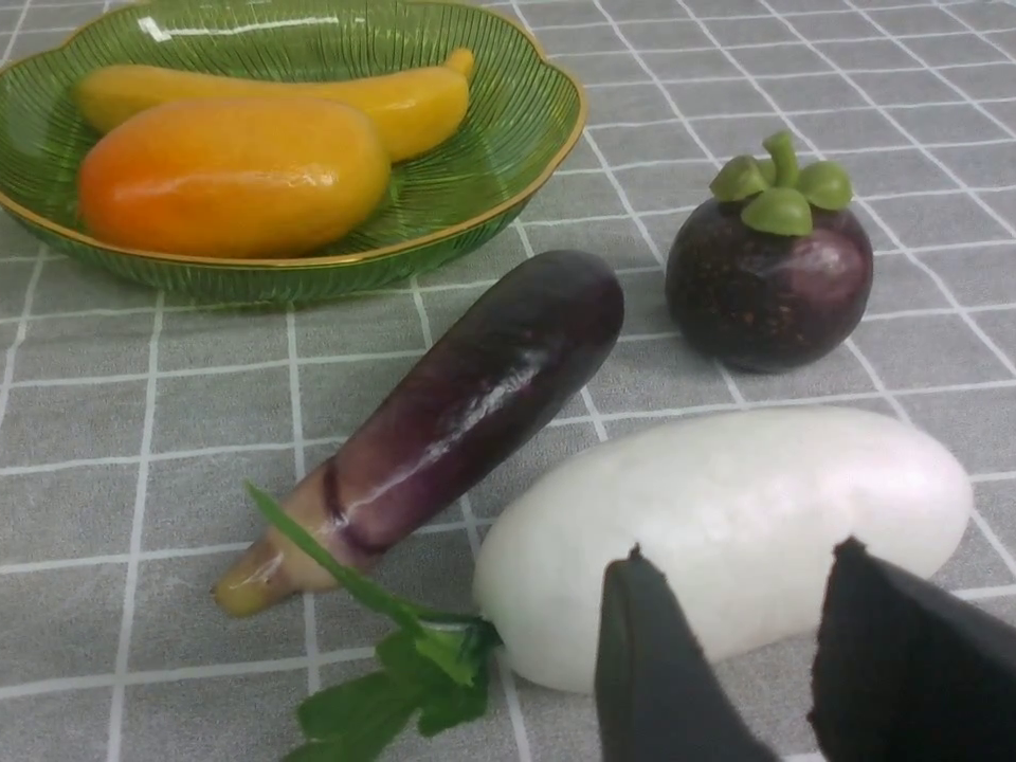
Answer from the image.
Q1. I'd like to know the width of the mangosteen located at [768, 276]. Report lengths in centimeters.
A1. Close to 6.2cm.

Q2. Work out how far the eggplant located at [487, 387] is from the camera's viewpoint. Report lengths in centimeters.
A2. Close to 27.6cm.

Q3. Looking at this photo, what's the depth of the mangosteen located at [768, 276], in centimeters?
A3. Approximately 29.6cm.

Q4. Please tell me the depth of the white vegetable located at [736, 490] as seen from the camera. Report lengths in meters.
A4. It's 0.217m away.

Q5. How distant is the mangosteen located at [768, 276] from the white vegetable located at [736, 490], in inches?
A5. Estimated: 4.2in.

